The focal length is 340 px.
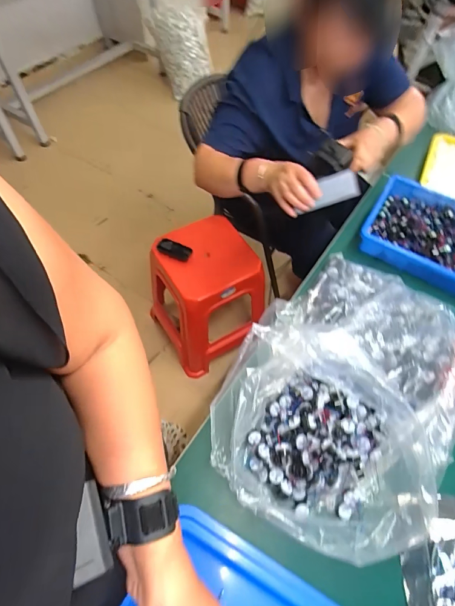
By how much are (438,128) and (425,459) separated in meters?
1.087

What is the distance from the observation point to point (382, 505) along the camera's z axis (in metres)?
0.510

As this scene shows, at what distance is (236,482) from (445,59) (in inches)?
69.12

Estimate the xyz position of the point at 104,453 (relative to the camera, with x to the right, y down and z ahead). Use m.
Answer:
(-0.103, 0.127, 0.286)

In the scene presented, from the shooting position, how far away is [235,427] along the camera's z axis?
0.537 meters

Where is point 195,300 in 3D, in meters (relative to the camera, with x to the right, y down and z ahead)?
(-0.097, -0.003, 1.064)

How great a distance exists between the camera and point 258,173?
2.393 ft

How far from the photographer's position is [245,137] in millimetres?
863

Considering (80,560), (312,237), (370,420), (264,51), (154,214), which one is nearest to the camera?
(80,560)

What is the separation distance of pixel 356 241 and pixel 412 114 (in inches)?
14.53

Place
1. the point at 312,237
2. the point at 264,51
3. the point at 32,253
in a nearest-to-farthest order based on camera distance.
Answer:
the point at 32,253 < the point at 264,51 < the point at 312,237

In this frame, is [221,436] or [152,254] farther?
[152,254]

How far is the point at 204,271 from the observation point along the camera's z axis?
1.135 metres

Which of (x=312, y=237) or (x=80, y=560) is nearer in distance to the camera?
(x=80, y=560)

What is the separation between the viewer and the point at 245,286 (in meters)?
1.116

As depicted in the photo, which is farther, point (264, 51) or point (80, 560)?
point (264, 51)

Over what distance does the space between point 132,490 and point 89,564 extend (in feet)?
0.179

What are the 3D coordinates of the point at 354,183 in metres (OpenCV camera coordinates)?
(0.238, -0.222, 0.639)

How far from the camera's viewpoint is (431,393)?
1.717ft

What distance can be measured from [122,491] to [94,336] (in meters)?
0.132

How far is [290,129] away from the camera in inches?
37.14

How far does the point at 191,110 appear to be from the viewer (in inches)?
49.93

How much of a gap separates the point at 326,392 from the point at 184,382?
0.992 m
